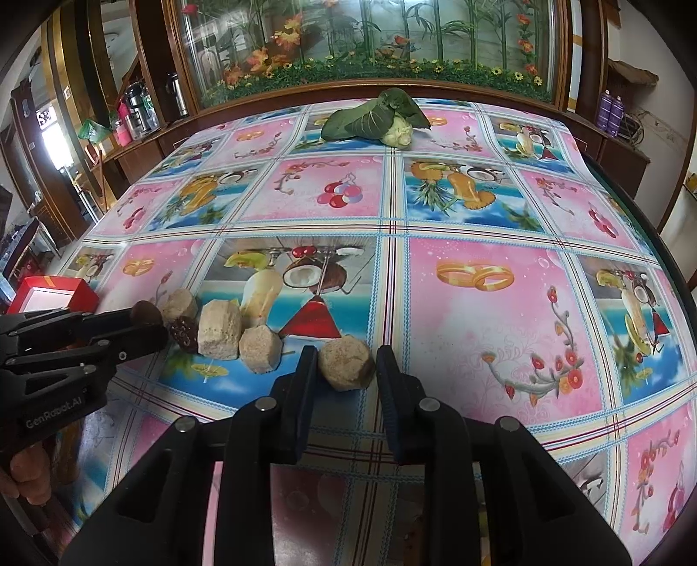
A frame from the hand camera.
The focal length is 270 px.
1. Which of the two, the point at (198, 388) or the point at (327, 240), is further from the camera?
I'd go with the point at (327, 240).
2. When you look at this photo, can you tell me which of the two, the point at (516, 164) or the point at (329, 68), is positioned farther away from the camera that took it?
The point at (329, 68) is more distant.
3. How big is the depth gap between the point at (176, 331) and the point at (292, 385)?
by 4.7 centimeters
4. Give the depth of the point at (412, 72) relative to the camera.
It's 82.2 centimeters away.
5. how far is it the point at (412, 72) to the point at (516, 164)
It's about 92.9 centimeters.
